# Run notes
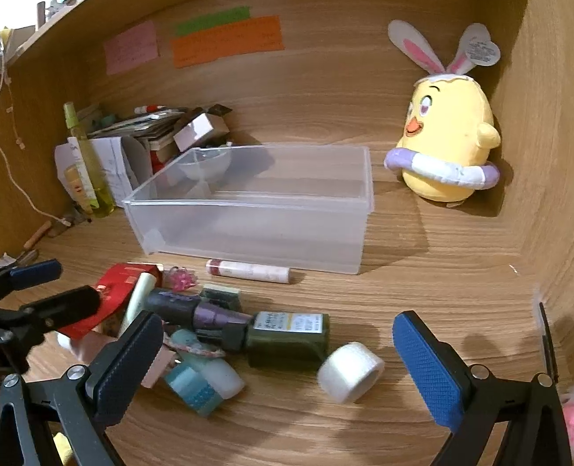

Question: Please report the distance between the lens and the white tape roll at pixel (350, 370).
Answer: Around 13.8 cm.

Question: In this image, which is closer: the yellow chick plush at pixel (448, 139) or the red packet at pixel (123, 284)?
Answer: The red packet.

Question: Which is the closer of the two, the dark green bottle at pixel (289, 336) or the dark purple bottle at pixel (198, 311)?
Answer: The dark green bottle.

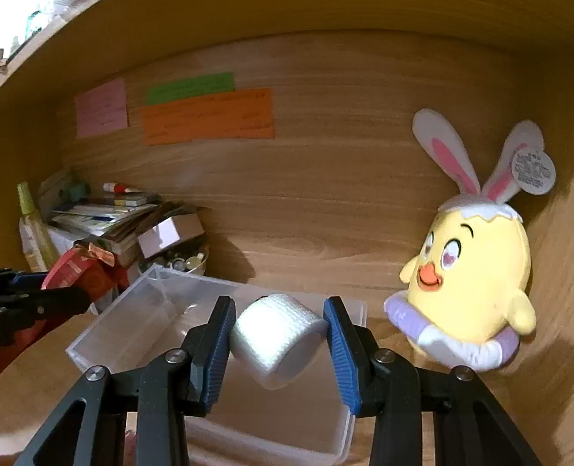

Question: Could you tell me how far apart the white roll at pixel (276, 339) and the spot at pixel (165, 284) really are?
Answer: Around 27.4 cm.

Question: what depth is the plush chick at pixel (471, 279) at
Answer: Around 19.7 cm.

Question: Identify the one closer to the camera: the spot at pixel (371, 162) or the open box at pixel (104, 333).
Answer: The open box at pixel (104, 333).

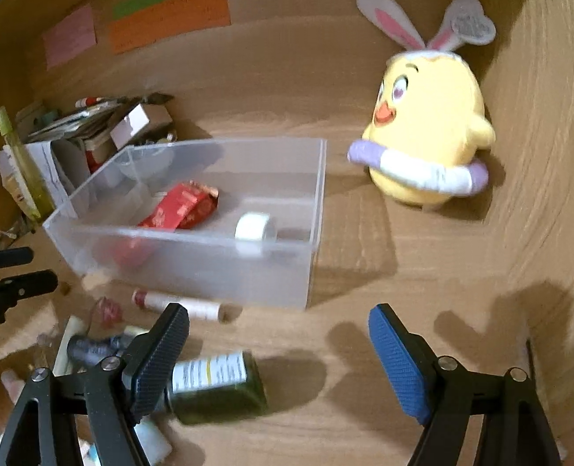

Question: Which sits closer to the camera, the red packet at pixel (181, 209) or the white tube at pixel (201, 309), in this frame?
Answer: The white tube.

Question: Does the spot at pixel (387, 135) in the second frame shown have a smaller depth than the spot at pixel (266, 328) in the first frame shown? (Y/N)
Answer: N.

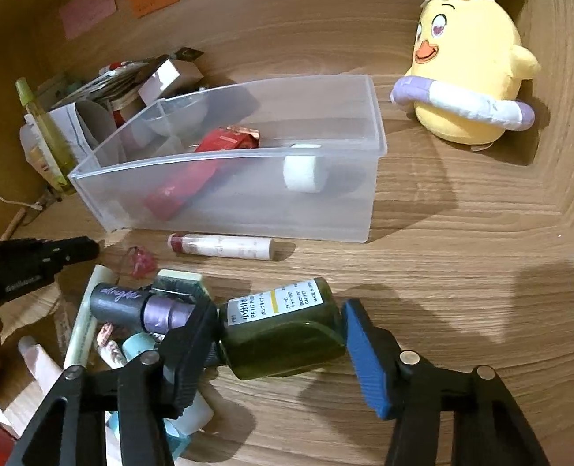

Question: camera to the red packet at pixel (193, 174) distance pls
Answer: Around 16.4 cm.

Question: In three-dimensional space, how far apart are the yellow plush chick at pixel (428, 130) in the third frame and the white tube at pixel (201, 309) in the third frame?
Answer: Around 24.7 cm.

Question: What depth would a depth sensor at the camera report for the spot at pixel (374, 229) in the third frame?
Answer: Around 27.1 cm.

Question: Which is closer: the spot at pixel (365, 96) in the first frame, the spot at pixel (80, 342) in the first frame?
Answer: The spot at pixel (80, 342) in the first frame.

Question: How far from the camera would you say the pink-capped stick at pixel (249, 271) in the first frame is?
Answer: Around 25.2 cm.

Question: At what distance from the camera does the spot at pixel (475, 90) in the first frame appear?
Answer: Around 23.6 cm.

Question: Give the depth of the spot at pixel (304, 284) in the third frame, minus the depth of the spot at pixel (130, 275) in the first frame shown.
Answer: -4.7 cm.

